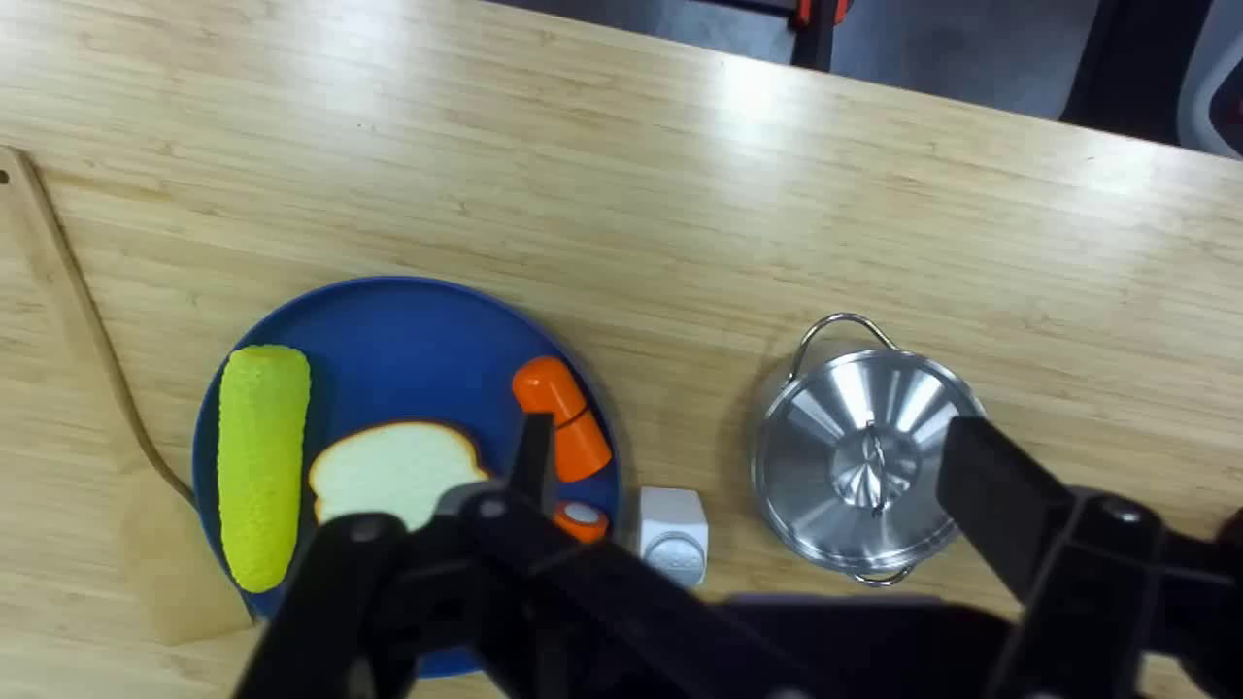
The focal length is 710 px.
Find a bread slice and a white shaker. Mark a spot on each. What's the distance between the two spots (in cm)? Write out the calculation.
Bread slice: pixel (399, 470), depth ≈ 39.4 cm
White shaker: pixel (674, 534), depth ≈ 36.3 cm
Difference across the image ≈ 15.2 cm
Depth difference = 39.4 − 36.3 = 3.1 cm
Distance = √(difference across the image² + depth difference²) = √(15.2² + 3.1²) = 15.5 cm
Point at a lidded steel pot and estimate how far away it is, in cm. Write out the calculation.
Location: (864, 462)
Edge pixels: (803, 557), (927, 358)
Apparent span = √((927 − 803)² + (557 − 358)²) = 234 px
Actual span ≈ 12.1 cm
Depth = focal length × actual span / apparent span = 710 × 12.1 / 234 = 36.7 cm
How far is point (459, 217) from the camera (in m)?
0.386
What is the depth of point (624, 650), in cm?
8.1
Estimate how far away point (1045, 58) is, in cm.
60.8
